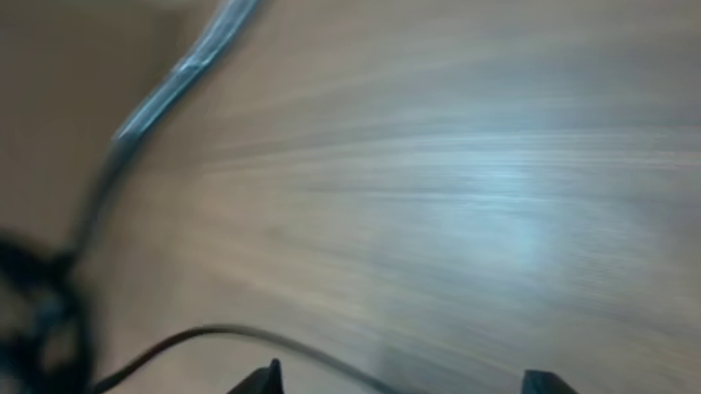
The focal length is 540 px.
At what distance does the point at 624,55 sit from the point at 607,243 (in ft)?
0.349

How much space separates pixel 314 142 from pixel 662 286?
1.107 feet

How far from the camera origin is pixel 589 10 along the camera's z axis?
307 millimetres

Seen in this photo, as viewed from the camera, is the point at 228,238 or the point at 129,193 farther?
the point at 129,193

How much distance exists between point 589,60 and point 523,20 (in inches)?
2.49

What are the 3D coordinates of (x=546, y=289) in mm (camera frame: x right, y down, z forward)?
(110, 52, 289)

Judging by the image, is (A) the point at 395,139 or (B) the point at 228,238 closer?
(A) the point at 395,139

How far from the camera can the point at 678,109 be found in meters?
0.254

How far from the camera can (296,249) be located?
49.1cm

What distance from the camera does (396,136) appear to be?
41.9 cm

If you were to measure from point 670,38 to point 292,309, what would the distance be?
0.353 m

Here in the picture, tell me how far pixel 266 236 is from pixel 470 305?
0.263 meters

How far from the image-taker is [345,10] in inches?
20.39

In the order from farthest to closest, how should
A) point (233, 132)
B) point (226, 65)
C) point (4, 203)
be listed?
1. point (4, 203)
2. point (226, 65)
3. point (233, 132)

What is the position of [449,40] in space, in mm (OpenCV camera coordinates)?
(75, -118, 396)

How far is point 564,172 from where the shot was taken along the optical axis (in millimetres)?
297

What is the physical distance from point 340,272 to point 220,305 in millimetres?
198

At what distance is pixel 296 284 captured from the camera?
0.479m

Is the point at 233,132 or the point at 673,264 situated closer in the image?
the point at 673,264

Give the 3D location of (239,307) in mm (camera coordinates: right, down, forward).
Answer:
(-108, 110, 546)

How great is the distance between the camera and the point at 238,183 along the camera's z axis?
0.610 metres

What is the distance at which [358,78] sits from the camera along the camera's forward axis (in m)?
0.477

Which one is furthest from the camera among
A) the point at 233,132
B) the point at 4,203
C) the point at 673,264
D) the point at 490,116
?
the point at 4,203
